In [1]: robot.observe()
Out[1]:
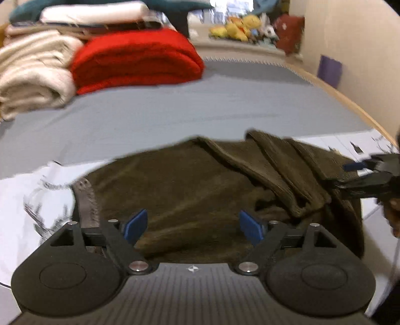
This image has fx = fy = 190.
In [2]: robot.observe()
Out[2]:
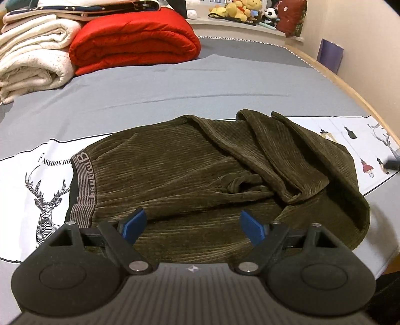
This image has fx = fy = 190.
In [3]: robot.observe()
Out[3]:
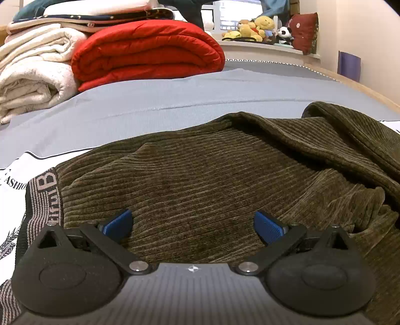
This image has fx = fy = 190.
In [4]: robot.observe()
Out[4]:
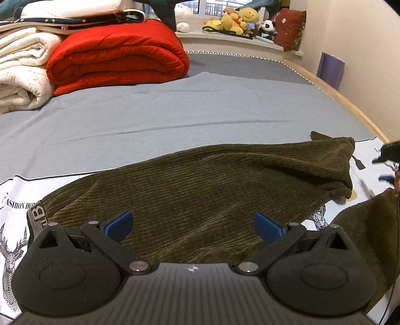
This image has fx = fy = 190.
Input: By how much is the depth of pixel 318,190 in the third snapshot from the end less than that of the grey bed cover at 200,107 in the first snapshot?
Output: 0.286 metres
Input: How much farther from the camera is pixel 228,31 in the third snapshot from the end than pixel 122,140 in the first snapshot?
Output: 0.556 metres
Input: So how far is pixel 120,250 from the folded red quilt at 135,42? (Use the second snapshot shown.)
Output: 0.737 metres
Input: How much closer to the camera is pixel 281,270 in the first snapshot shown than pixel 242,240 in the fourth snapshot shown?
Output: 0.184 metres
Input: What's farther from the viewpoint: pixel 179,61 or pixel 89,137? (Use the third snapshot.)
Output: pixel 179,61
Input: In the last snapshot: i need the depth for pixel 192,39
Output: 0.931 metres
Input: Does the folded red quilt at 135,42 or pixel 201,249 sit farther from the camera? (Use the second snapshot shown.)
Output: the folded red quilt at 135,42
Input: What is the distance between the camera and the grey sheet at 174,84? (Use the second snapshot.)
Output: 0.553 metres
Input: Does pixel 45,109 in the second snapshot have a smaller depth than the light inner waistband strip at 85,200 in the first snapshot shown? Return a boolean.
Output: false
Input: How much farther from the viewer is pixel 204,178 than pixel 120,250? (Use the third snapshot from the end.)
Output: 0.239 metres
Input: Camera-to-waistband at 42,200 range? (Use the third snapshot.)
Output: 0.131 metres
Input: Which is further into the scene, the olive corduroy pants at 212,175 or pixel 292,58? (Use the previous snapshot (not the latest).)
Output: pixel 292,58
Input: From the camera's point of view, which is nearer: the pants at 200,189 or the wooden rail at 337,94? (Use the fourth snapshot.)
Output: the pants
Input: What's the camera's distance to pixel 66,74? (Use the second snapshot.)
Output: 0.554 metres
